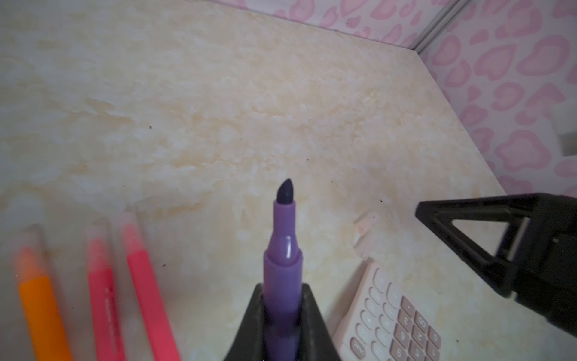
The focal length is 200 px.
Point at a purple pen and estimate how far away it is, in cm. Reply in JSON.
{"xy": [283, 254], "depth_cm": 7.8}
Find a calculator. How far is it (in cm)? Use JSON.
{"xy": [385, 330], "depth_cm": 21.3}
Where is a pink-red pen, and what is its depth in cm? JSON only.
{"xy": [153, 301], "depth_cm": 16.6}
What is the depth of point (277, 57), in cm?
36.2
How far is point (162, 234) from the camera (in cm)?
19.6
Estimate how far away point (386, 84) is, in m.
0.461
